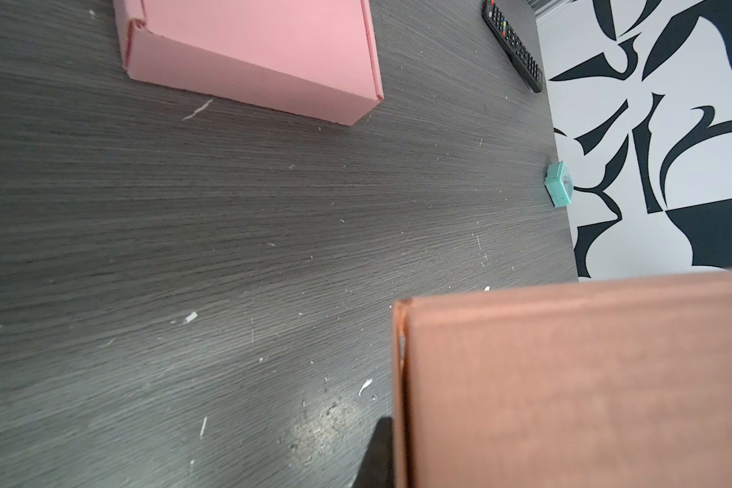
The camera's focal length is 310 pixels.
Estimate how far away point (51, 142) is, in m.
0.144
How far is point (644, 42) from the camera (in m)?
0.599
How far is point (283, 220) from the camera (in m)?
0.219
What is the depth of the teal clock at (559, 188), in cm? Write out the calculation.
Physical span ~ 7.9 cm
Edges: (552, 164), (565, 205)
Apparent span = sqrt((565 - 552)**2 + (205 - 164)**2) = 43 px
Depth = focal length * physical span / apparent span = 310 * 7.9 / 43 = 57.0 cm
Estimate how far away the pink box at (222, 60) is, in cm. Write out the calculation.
Physical span ~ 15.7 cm
Edges: (122, 60), (378, 60)
Apparent span = 378 - 122 = 256 px
Depth = focal length * physical span / apparent span = 310 * 15.7 / 256 = 19.0 cm
